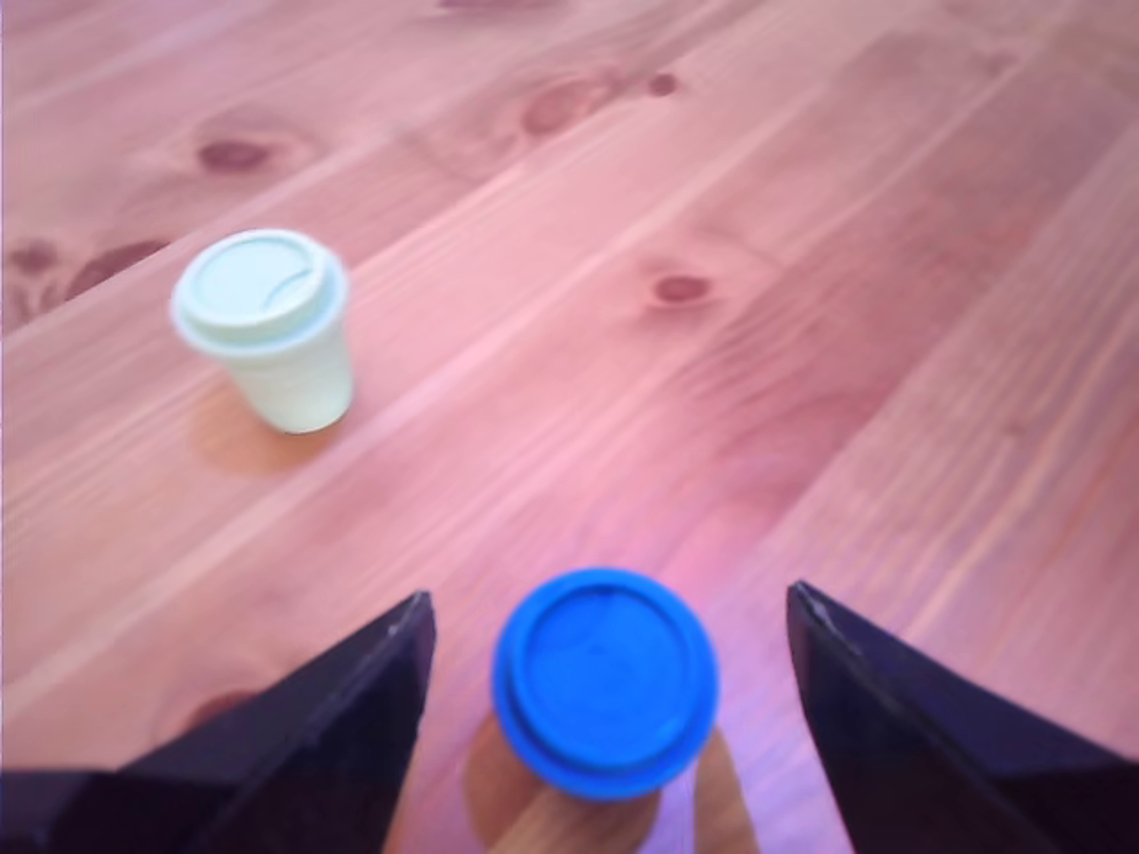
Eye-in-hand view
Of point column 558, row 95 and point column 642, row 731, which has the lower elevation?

Point column 558, row 95

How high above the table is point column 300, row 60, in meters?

0.000 meters

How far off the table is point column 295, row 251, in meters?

0.042 meters

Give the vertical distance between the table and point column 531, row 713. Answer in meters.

0.042 meters

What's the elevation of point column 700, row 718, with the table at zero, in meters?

0.037 meters

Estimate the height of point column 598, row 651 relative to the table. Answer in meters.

0.040 meters

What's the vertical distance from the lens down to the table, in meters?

0.166 meters

